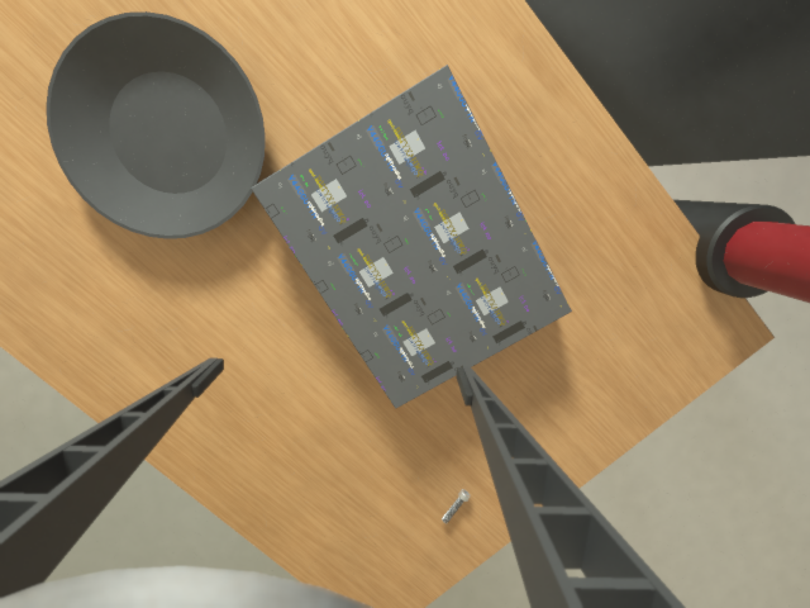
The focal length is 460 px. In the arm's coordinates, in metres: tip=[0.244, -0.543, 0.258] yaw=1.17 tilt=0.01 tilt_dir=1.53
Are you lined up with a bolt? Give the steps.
Bolt: at (456, 504)
Where the gripper would land: (367, 263)
Error right in the picture ~ 0.104 m
Error up in the picture ~ -0.273 m
Picture right, in the arm's axes = (cos(yaw), sin(yaw)) = (cos(1.17), sin(1.17)) = (0.390, 0.921)
Picture up, in the arm's axes = (-sin(yaw), cos(yaw)) = (-0.921, 0.390)
Move = error right * picture right + error up * picture up = 0.104 * (0.390, 0.921) + (-0.273) * (-0.921, 0.390) = (0.292, -0.011) m
Target = tip + move = (0.244, -0.543) + (0.292, -0.011) = (0.536, -0.554) m
Distance to move = sqrt(0.292**2 + (-0.011)**2) = 0.292 m
Lined up (within 0.02 m)? 0.292 >= 0.02, so no
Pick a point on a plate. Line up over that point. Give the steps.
Plate: at (155, 124)
Where the gripper would land: (367, 263)
Error right in the picture ~ -0.191 m
Error up in the picture ~ 0.107 m
Picture right, in the arm's axes = (cos(yaw), sin(yaw)) = (cos(1.17), sin(1.17)) = (0.390, 0.921)
Picture up, in the arm's axes = (-sin(yaw), cos(yaw)) = (-0.921, 0.390)
Move = error right * picture right + error up * picture up = -0.191 * (0.390, 0.921) + 0.107 * (-0.921, 0.390) = (-0.173, -0.134) m
Target = tip + move = (0.244, -0.543) + (-0.173, -0.134) = (0.071, -0.677) m
Distance to move = sqrt((-0.173)**2 + (-0.134)**2) = 0.219 m
Lined up already (within 0.02 m)? 0.219 >= 0.02, so no
